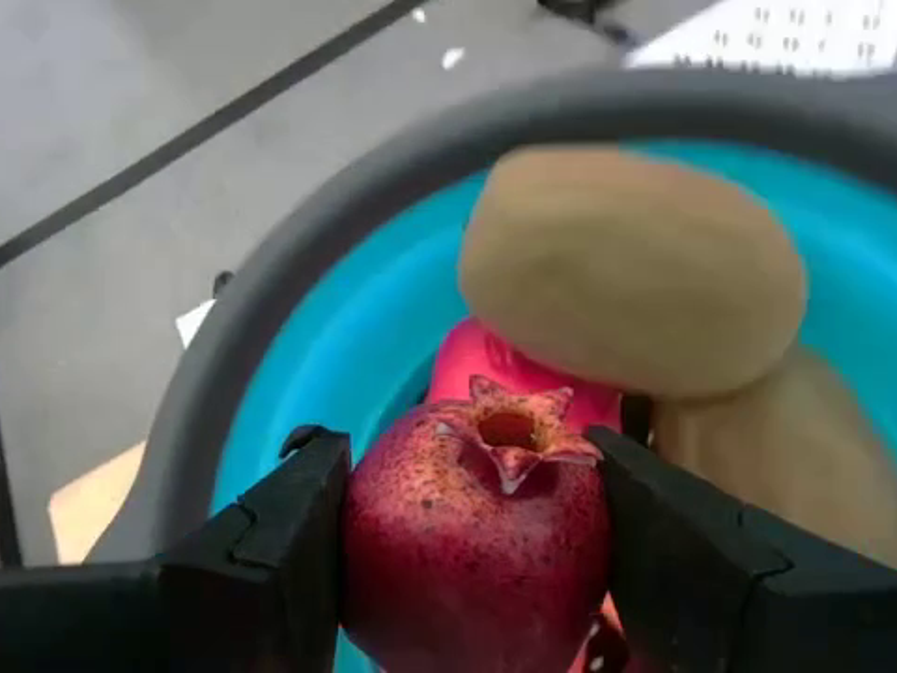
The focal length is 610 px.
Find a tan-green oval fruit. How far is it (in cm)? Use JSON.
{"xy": [630, 268], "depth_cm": 11.4}
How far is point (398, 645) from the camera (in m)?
0.081
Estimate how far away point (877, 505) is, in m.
0.119
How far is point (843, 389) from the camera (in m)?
0.130
